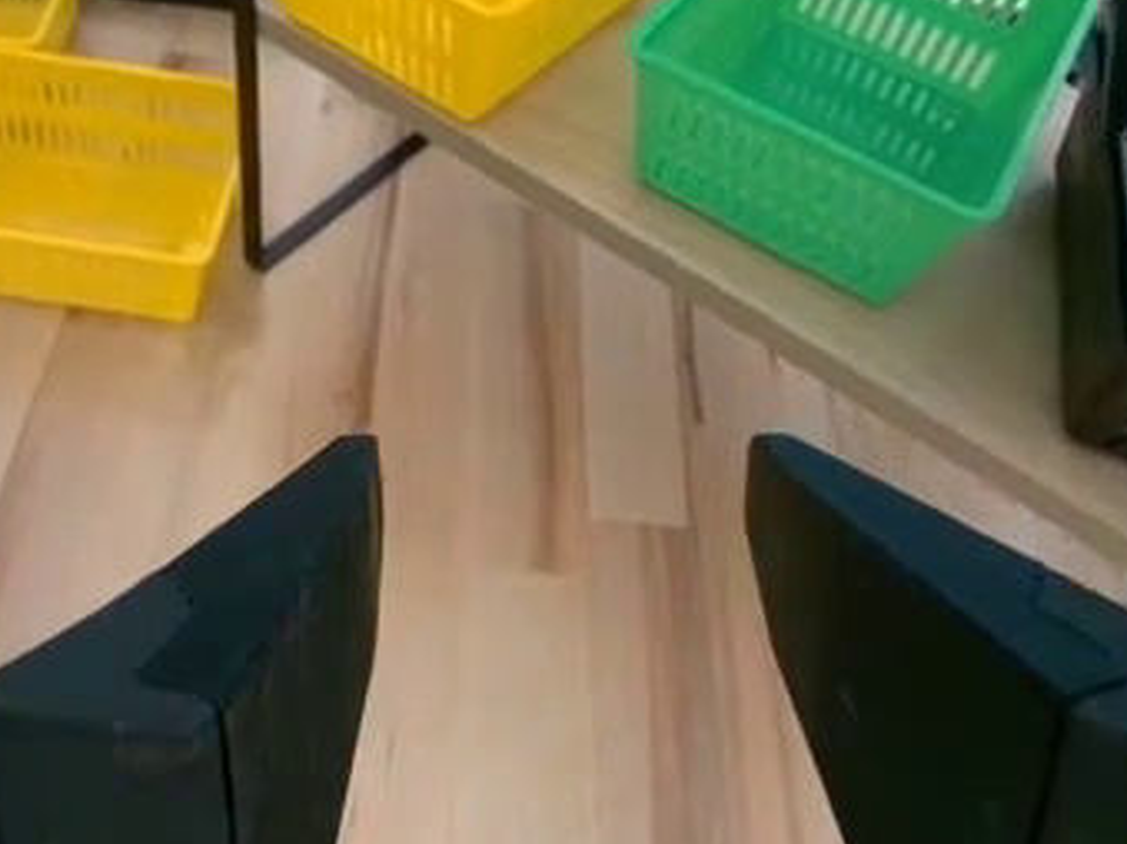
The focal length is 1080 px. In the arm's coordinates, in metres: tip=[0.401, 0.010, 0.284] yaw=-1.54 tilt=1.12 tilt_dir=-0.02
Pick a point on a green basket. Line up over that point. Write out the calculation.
Green basket: at (859, 48)
Where the gripper would land: below the image
Error right in the image: about 0.152 m
Error up in the image: about 0.287 m
Image right, in the arm's axes = (cos(yaw), sin(yaw)) = (cos(-1.54), sin(-1.54)) = (0.031, -1.000)
Image up, in the arm's axes = (-sin(yaw), cos(yaw)) = (1.000, 0.031)
Move = error right * image right + error up * image up = 0.152 * (0.031, -1.000) + 0.287 * (1.000, 0.031) = (0.292, -0.143) m
New position = tip + move = (0.401, 0.010) + (0.292, -0.143) = (0.693, -0.133) m
Length of the move = sqrt(0.292^2 + (-0.143)^2) = 0.325 m
Lined up before moving (within 0.02 m)? 0.325 >= 0.02, so no
